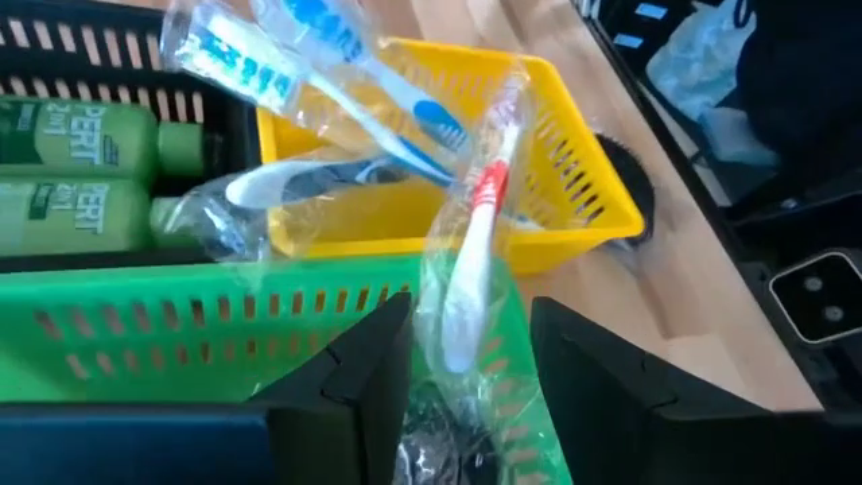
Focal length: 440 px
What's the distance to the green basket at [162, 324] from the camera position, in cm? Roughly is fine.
Approximately 13cm
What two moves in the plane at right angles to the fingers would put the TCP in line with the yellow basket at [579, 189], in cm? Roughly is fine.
Right: 6cm; up: 1cm
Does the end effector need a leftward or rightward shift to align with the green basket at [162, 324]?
Left
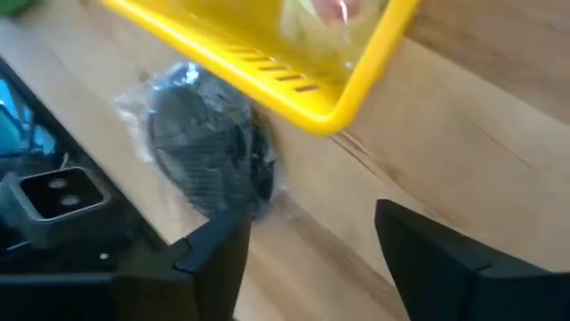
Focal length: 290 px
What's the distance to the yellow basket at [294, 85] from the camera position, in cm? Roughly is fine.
Approximately 9cm
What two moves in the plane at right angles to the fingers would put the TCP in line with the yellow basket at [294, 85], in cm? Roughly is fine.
Left: 1cm; up: 5cm
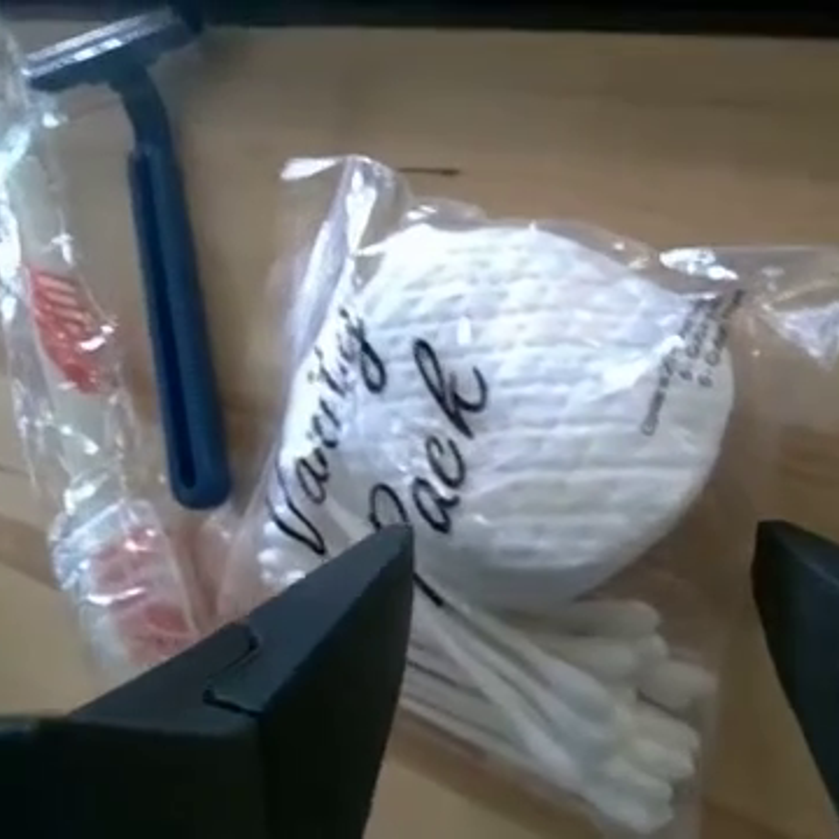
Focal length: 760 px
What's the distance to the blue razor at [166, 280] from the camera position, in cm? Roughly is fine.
Approximately 16cm
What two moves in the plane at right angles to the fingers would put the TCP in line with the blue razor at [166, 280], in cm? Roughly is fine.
Left: 9cm; up: 3cm
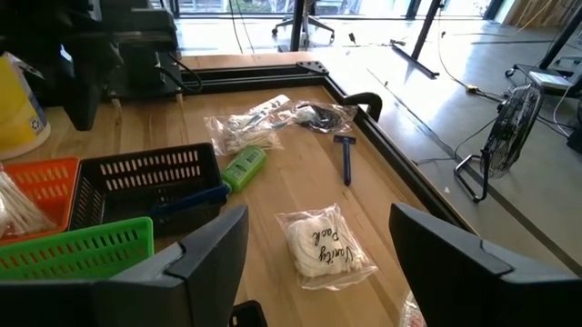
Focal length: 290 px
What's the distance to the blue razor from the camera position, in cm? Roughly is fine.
Approximately 47cm
